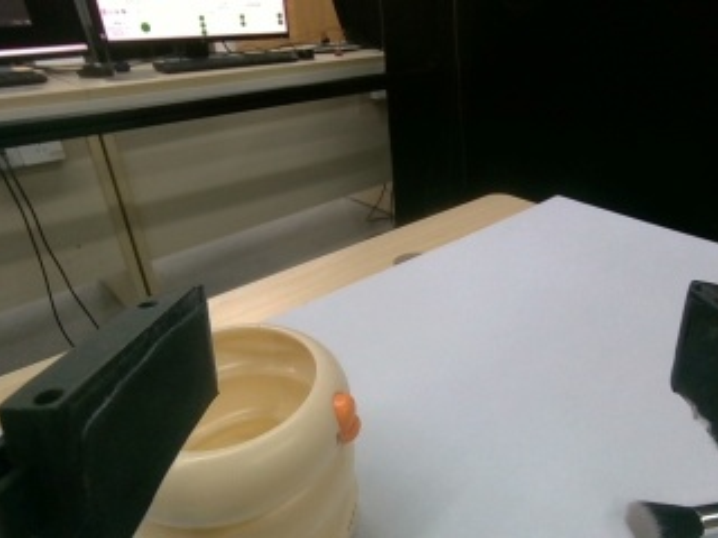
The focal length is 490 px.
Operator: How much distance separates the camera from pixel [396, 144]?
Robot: 57 inches
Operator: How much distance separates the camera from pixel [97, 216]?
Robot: 53 inches
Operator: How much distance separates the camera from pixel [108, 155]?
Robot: 52 inches
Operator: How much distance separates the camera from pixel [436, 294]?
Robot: 18 inches
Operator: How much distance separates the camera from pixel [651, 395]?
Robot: 12 inches
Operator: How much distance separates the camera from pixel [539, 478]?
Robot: 11 inches
